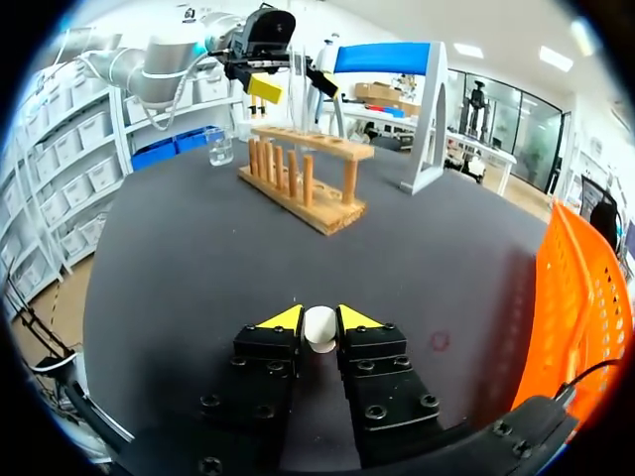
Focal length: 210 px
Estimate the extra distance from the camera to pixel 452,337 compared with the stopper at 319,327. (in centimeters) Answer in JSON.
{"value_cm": 2.4}
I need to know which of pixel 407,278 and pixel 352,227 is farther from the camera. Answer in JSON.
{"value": "pixel 352,227"}
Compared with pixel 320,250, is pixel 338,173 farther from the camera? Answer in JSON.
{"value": true}
